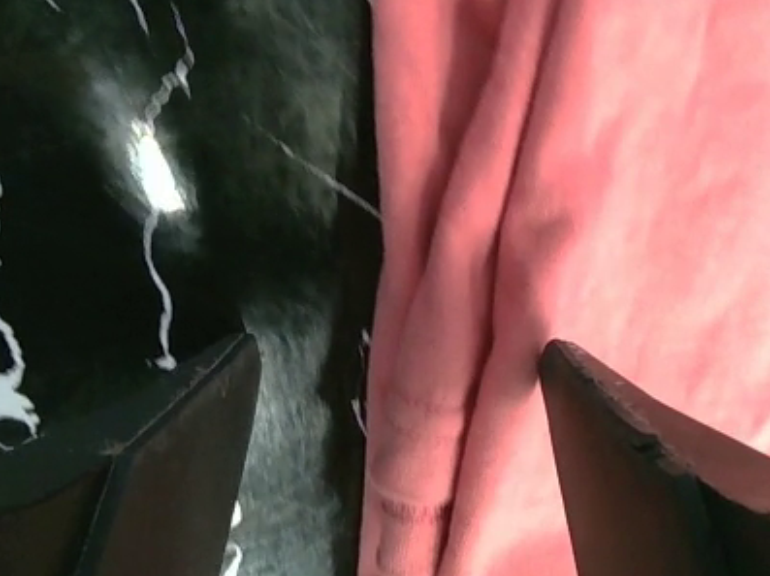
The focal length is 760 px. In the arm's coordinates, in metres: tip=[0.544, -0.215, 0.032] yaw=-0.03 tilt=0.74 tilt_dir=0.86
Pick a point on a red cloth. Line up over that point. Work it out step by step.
Red cloth: at (701, 30)
Where the gripper would land: (380, 346)
Error right in the picture ≈ 0.056 m
Error up in the picture ≈ 0.063 m
Picture right, in the arm's axes = (cos(yaw), sin(yaw)) = (cos(-0.03), sin(-0.03)) = (1.000, -0.030)
Picture up, in the arm's axes = (-sin(yaw), cos(yaw)) = (0.030, 1.000)
Move = error right * picture right + error up * picture up = 0.056 * (1.000, -0.030) + 0.063 * (0.030, 1.000) = (0.058, 0.061) m
Goal = tip + move = (0.544, -0.215) + (0.058, 0.061) = (0.602, -0.154) m
Length of the move = sqrt(0.058^2 + 0.061^2) = 0.084 m
Already lined up (within 0.02 m)? 0.084 >= 0.02, so no
